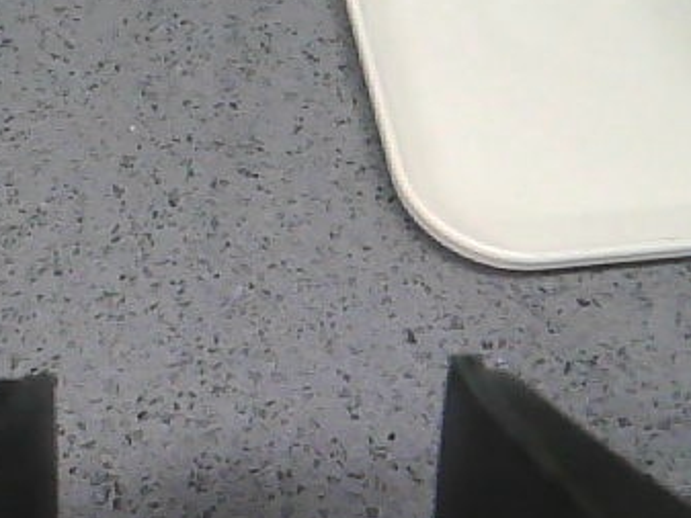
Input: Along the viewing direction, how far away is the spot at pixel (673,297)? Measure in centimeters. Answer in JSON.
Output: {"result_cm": 28.9}
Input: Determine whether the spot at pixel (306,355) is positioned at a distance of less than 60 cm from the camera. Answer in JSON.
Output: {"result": true}
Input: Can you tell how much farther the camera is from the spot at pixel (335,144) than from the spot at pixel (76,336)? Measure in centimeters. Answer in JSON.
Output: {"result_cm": 4.2}
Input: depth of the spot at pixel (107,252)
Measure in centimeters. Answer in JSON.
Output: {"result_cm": 26.7}
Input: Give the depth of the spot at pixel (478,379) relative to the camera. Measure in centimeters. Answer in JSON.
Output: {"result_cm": 11.6}
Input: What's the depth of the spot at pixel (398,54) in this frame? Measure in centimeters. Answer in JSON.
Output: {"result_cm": 31.6}
